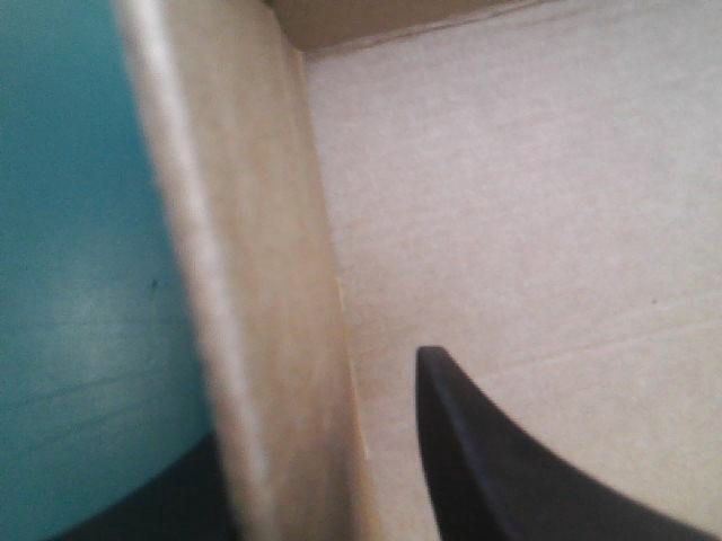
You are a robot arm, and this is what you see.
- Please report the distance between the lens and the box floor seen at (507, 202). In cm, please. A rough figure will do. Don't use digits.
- sixteen centimetres
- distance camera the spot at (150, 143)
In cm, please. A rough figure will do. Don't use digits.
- fifteen centimetres
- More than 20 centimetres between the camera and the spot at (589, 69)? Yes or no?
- no
